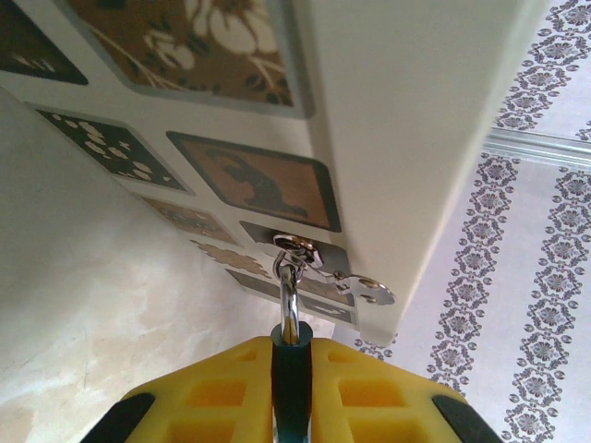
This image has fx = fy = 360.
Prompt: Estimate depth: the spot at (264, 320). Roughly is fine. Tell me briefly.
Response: 0.26 m.

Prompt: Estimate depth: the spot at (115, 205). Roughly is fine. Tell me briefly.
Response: 0.10 m.

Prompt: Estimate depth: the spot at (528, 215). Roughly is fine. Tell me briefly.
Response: 0.66 m.

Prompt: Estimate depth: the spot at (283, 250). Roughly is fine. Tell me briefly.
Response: 0.09 m.

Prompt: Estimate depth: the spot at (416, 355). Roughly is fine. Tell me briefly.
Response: 0.65 m.

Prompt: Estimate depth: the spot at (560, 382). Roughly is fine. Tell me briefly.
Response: 0.59 m.

